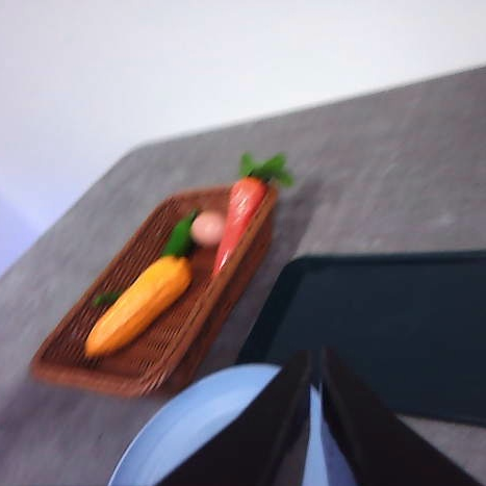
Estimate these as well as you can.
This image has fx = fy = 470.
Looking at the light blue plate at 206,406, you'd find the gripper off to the right in this shot.
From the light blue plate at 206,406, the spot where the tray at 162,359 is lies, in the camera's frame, 3.6 centimeters to the left, 4.2 centimeters up and 0.7 centimeters back.
